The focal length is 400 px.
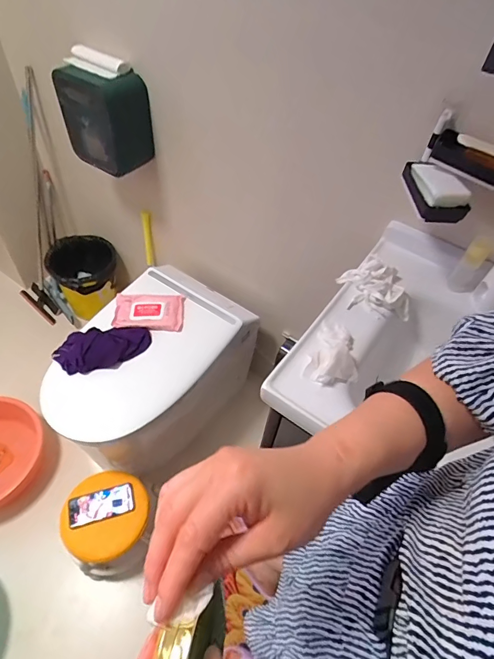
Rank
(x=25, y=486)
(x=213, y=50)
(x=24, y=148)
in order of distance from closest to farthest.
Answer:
(x=213, y=50) → (x=25, y=486) → (x=24, y=148)

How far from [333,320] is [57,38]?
4.096 ft

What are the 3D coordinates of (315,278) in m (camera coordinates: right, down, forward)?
(0.272, -0.205, 1.581)

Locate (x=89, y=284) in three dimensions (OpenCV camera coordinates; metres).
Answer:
(-0.637, -0.182, 1.600)

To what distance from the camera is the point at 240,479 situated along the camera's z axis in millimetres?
236

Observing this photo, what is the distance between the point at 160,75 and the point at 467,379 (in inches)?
40.76

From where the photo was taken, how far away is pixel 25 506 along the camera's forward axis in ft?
4.080

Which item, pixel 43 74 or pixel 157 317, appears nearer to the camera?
pixel 157 317

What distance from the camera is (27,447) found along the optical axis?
53.13 inches

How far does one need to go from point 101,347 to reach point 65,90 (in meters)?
0.680

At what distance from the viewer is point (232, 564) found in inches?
9.27

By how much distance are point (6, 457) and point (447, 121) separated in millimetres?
1562

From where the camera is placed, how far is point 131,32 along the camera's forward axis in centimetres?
101.2

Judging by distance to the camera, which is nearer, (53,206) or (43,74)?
(43,74)

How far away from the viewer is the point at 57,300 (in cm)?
184.6

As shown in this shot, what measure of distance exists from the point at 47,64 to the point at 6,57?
175 mm

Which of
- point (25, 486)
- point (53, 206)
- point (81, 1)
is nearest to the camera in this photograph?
point (81, 1)

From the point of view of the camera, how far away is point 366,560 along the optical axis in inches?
14.54

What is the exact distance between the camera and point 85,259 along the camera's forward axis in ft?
5.892

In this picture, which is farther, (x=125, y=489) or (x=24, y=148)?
(x=24, y=148)

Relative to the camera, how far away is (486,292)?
0.766m

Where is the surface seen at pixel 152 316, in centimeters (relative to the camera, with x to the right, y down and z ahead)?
(-27.6, -3.9, 115.3)

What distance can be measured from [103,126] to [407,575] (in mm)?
1161
